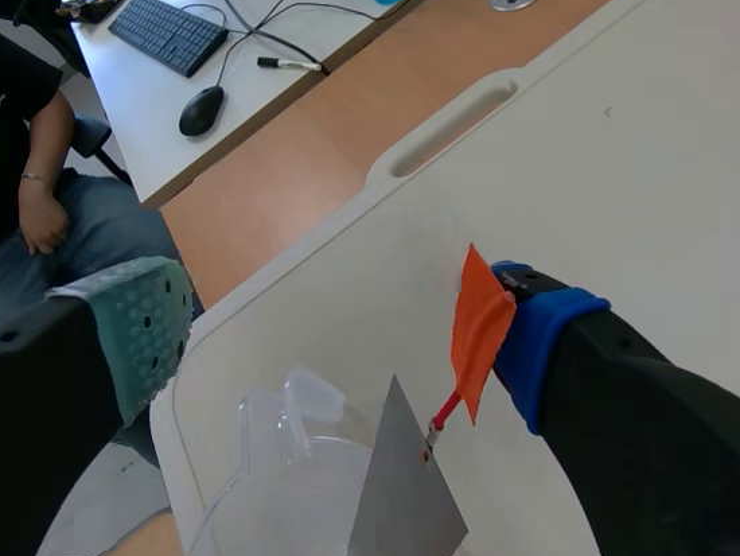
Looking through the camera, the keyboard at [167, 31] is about 1022 millimetres away.
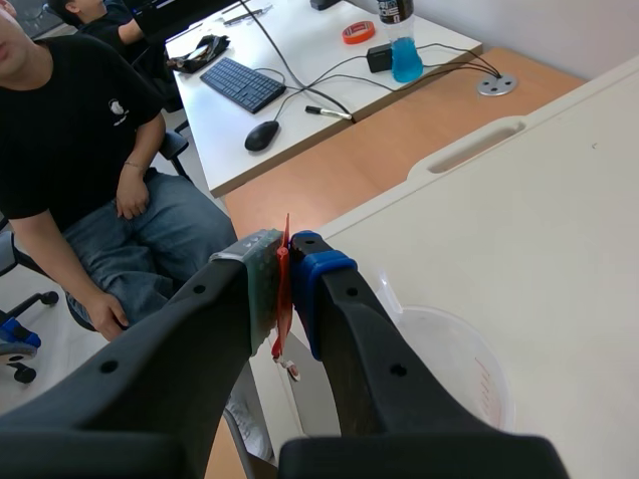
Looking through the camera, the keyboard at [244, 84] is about 1099 millimetres away.
